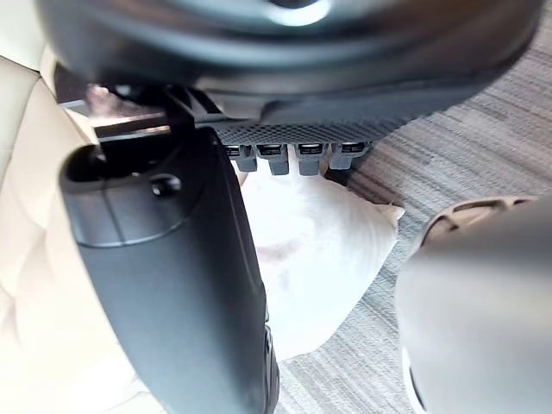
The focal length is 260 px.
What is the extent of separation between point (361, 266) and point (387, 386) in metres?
0.334

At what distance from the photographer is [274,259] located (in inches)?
11.83

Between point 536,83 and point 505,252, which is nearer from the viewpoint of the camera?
point 505,252

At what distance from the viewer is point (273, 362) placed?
9.0 cm

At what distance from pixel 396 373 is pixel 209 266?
0.626 metres

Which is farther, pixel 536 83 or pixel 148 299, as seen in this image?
pixel 536 83

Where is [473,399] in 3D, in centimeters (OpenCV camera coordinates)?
(5.3, 5.2, 7.1)

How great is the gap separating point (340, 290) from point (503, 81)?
0.485 metres

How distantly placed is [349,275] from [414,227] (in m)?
0.231

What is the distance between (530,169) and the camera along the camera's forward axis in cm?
44.1

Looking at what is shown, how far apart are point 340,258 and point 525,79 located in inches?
18.74

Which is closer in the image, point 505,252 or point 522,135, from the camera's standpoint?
point 505,252

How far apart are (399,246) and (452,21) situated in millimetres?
543

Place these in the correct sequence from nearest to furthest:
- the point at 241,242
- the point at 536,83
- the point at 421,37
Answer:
the point at 421,37 → the point at 241,242 → the point at 536,83

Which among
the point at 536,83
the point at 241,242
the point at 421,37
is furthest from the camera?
the point at 536,83

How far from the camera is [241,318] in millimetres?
61

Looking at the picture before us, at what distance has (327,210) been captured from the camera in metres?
0.329

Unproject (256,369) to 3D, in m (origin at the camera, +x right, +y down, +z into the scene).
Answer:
(-0.007, 0.042, 0.068)

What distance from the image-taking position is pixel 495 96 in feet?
1.546

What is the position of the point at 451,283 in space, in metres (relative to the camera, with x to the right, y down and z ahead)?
(0.037, 0.016, 0.057)

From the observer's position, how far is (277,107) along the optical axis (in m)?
0.054

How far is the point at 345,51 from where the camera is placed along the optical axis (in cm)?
4.4

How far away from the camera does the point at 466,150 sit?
486 millimetres
